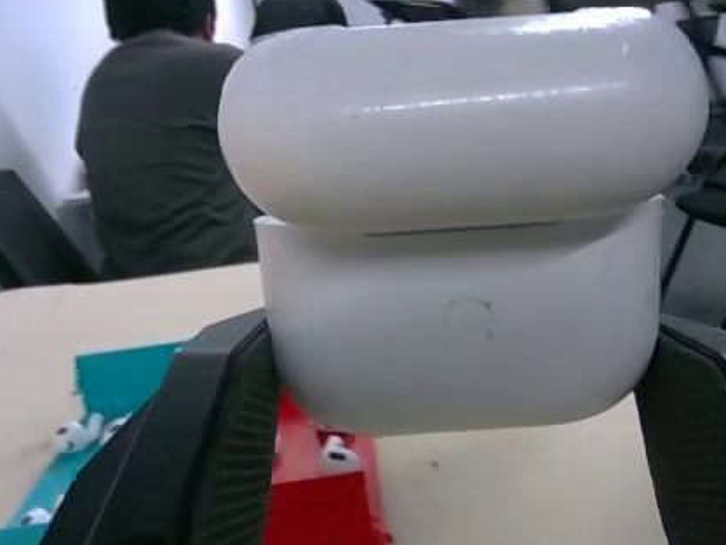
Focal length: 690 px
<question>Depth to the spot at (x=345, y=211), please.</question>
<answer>Depth: 7.6 cm.</answer>
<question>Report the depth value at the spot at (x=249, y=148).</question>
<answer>Looks like 7.7 cm.</answer>
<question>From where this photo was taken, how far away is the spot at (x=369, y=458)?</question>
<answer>The spot at (x=369, y=458) sits about 29.7 cm away.</answer>
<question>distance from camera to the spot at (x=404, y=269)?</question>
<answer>Its depth is about 8.1 cm.</answer>
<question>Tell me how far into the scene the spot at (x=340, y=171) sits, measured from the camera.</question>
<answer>The spot at (x=340, y=171) sits about 7.3 cm away.</answer>
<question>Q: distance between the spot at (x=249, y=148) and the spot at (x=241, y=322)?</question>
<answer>About 2.8 cm, straight-line.</answer>
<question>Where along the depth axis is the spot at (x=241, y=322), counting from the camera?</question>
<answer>9.5 cm, roughly.</answer>
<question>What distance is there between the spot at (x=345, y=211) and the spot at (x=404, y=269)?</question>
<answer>About 1.1 cm, straight-line.</answer>
